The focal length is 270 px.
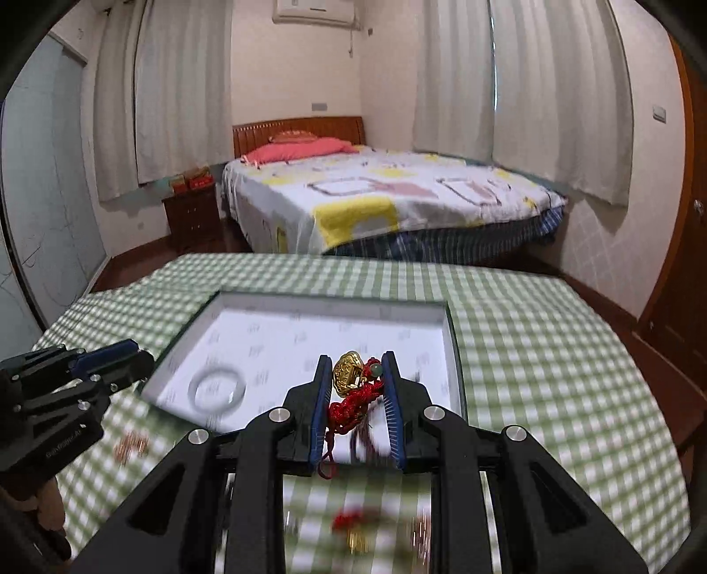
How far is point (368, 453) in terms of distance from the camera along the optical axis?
204 millimetres

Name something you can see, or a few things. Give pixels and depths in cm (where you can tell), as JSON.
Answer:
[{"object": "bed", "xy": [397, 194], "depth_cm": 69.0}, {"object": "pale bangle", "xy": [217, 389]}]

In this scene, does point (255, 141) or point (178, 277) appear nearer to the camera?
point (178, 277)

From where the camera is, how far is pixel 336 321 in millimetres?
358

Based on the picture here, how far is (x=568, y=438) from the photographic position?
184mm

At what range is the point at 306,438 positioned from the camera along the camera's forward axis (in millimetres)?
69

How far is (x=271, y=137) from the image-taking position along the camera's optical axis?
206.7 centimetres

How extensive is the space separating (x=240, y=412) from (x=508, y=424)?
0.877ft

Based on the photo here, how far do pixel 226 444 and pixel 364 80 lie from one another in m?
3.163

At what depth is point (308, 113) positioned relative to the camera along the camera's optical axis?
2240 mm

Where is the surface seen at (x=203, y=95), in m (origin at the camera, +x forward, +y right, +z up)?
(1.550, -1.320, 1.708)

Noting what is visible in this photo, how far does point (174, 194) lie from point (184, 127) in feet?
2.003

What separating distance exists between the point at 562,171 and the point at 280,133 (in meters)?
2.150

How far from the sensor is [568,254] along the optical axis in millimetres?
1240

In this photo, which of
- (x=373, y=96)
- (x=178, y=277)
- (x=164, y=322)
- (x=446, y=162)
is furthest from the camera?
(x=373, y=96)

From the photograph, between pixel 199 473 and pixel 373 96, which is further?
pixel 373 96

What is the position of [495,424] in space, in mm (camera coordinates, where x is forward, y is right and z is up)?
(217, 133, -126)

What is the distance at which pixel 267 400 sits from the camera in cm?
25.2
